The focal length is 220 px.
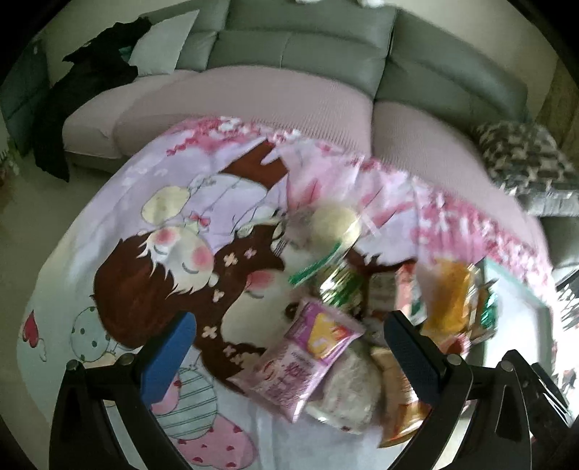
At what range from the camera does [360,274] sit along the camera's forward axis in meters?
0.205

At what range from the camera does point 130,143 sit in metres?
0.500

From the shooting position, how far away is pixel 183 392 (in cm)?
14.8

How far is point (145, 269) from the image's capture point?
0.199 metres

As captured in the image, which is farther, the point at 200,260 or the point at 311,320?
the point at 200,260

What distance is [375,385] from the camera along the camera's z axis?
158 mm

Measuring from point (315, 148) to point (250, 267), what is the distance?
0.234 meters

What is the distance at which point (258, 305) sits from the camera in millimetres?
203

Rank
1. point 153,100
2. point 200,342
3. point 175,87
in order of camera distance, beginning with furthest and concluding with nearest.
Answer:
1. point 175,87
2. point 153,100
3. point 200,342

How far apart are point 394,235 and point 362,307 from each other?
0.123 m

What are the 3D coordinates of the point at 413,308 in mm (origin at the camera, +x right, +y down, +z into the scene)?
(126, 60, 192)

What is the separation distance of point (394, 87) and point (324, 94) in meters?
0.385

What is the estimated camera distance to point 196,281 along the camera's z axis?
0.206m

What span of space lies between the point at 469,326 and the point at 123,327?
357 mm

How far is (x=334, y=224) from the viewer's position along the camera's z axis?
0.715 feet

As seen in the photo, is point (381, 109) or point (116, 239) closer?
point (116, 239)

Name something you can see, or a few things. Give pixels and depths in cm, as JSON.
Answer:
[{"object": "pink packet", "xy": [308, 357], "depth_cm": 15.1}, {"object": "cartoon-print cloth", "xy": [152, 224], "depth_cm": 22.5}, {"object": "pale round snack", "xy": [338, 224], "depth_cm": 21.8}, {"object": "yellow packet", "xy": [449, 300], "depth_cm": 18.8}]

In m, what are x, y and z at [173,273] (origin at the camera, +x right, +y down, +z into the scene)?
(-0.116, 0.025, 0.204)
